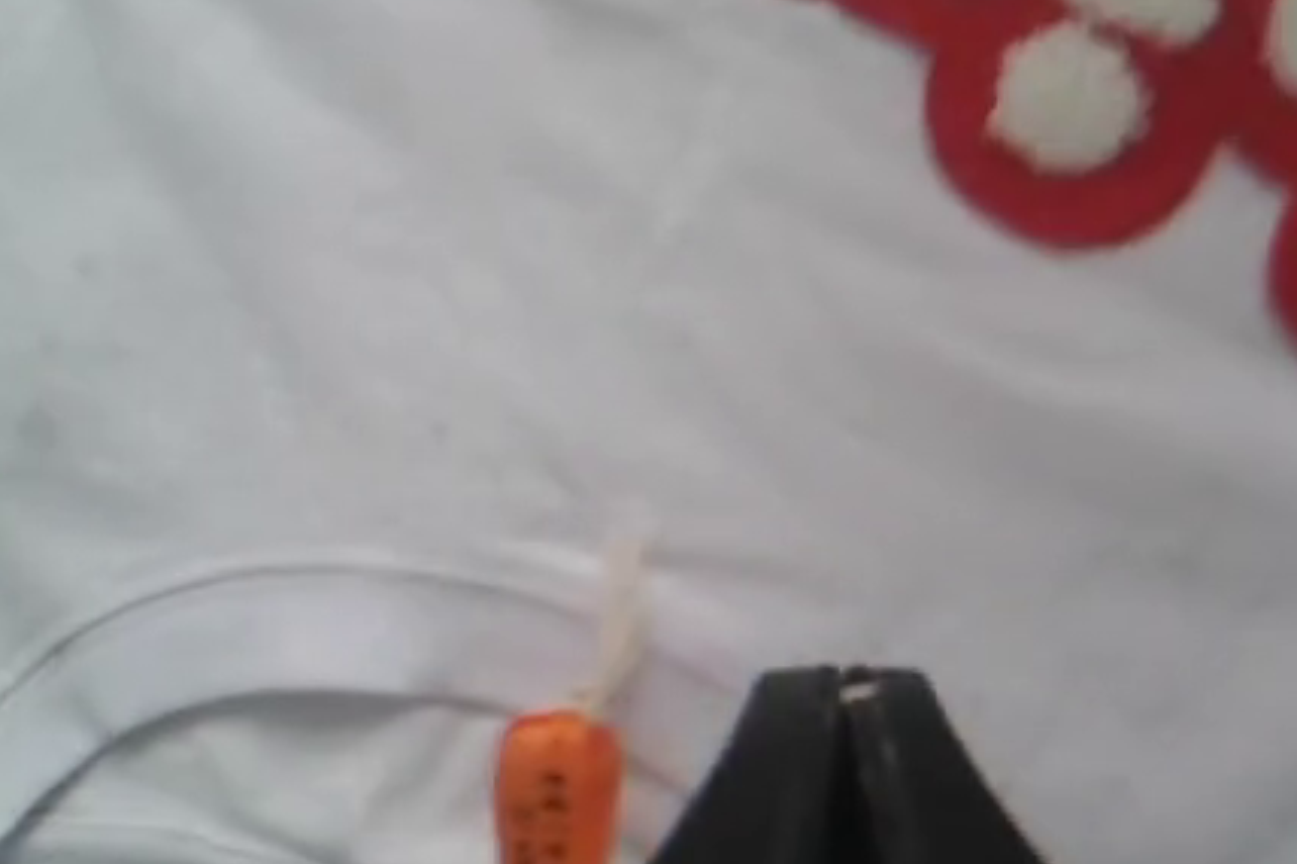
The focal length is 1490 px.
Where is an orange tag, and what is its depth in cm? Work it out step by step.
Pixel: (559, 780)
Endpoints: (501, 835), (613, 835)
Span in pixels = 613 - 501 = 112 px
True span: about 1.5 cm
Distance from the camera = focal length * true span / span in pixels = 1490 * 1.5 / 112 = 20.0 cm
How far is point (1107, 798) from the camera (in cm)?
20.1
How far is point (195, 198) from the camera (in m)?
0.226
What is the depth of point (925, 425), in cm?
20.4
